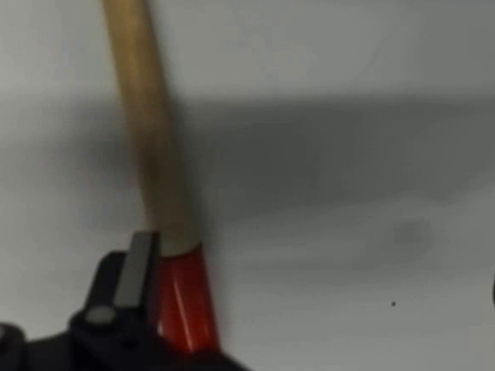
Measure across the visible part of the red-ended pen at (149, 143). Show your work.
Actual size ≈ 1.3 cm
Edge pixels: (131, 147), (176, 138)
Size in pixels = sqrt((176 - 131)^2 + (147 - 138)^2) = 46 px
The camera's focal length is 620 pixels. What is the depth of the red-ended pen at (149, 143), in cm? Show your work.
Depth = focal length * actual size / size in pixels = 620 * 1.3 / 46 = 17.5 cm
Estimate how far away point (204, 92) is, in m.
0.17
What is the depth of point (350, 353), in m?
0.21
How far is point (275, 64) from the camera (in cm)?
17.8
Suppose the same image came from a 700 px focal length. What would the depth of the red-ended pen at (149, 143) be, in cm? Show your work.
Depth = focal length * actual size / size in pixels = 700 * 1.3 / 46 = 19.8 cm
